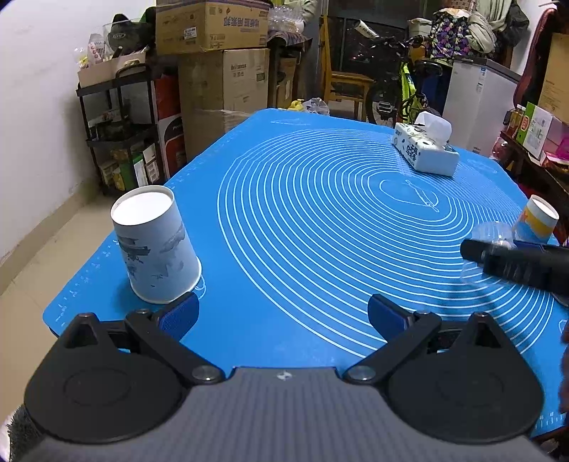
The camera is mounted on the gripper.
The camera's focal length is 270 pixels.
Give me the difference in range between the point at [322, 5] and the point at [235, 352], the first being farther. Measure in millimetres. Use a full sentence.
From the camera, the point at [322, 5] is more distant than the point at [235, 352] by 1408mm.
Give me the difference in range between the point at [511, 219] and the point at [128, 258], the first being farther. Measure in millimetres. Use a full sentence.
From the camera, the point at [511, 219] is more distant than the point at [128, 258] by 161mm.
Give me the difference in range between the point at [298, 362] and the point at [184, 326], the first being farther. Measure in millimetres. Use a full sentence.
From the camera, the point at [298, 362] is more distant than the point at [184, 326] by 52mm.
